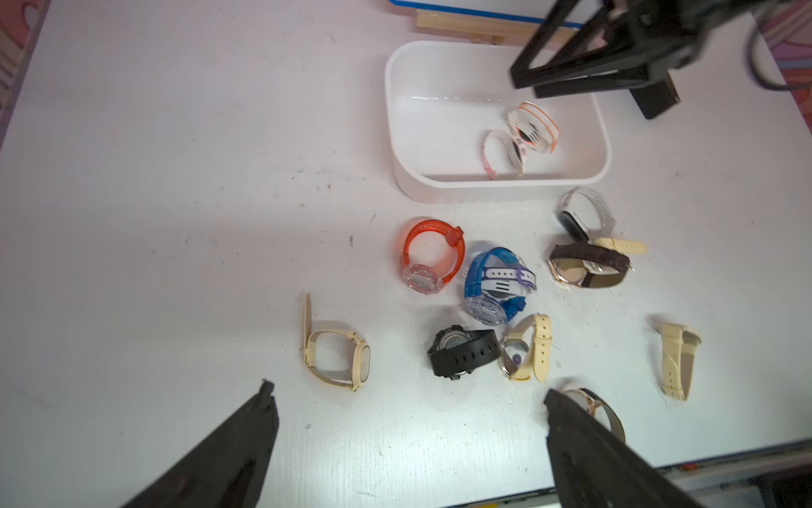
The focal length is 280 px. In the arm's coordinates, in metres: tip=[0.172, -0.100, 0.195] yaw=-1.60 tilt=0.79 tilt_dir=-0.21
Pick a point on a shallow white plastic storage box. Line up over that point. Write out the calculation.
Shallow white plastic storage box: at (452, 96)
Going straight down, the gripper lands at: (371, 367)
Offset right in the image ≈ 0.093 m
Offset up in the image ≈ 0.307 m
Image right, in the arm's axes = (cos(yaw), sin(yaw)) = (cos(-1.60), sin(-1.60)) = (-0.029, -1.000)
Image up, in the arm's axes = (-sin(yaw), cos(yaw)) = (1.000, -0.029)
Move = offset right × image right + offset up × image up = 0.093 × (-0.029, -1.000) + 0.307 × (1.000, -0.029) = (0.304, -0.102) m
Goal = tip + move = (0.172, -0.100) + (0.304, -0.102) = (0.476, -0.202) m
Length of the move = √(0.304² + (-0.102)²) = 0.321 m
Lined up before moving (within 0.02 m)? 0.321 ≥ 0.02, so no
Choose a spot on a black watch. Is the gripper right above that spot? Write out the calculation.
Black watch: at (461, 350)
Going straight down, the gripper lands at: (371, 367)
Offset right in the image ≈ 0.070 m
Offset up in the image ≈ 0.016 m
Image right, in the arm's axes = (cos(yaw), sin(yaw)) = (cos(-1.60), sin(-1.60)) = (-0.029, -1.000)
Image up, in the arm's axes = (-sin(yaw), cos(yaw)) = (1.000, -0.029)
Move = offset right × image right + offset up × image up = 0.070 × (-0.029, -1.000) + 0.016 × (1.000, -0.029) = (0.014, -0.070) m
Goal = tip + move = (0.172, -0.100) + (0.014, -0.070) = (0.186, -0.170) m
Length of the move = √(0.014² + (-0.070)²) = 0.071 m
Lined up (within 0.02 m)? 0.071 ≥ 0.02, so no
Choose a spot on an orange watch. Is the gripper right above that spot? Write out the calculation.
Orange watch: at (418, 276)
Going straight down, the gripper lands at: (371, 367)
Offset right in the image ≈ 0.040 m
Offset up in the image ≈ 0.078 m
Image right, in the arm's axes = (cos(yaw), sin(yaw)) = (cos(-1.60), sin(-1.60)) = (-0.029, -1.000)
Image up, in the arm's axes = (-sin(yaw), cos(yaw)) = (1.000, -0.029)
Move = offset right × image right + offset up × image up = 0.040 × (-0.029, -1.000) + 0.078 × (1.000, -0.029) = (0.077, -0.042) m
Goal = tip + move = (0.172, -0.100) + (0.077, -0.042) = (0.249, -0.142) m
Length of the move = √(0.077² + (-0.042)²) = 0.088 m
Lined up (within 0.02 m)? 0.088 ≥ 0.02, so no
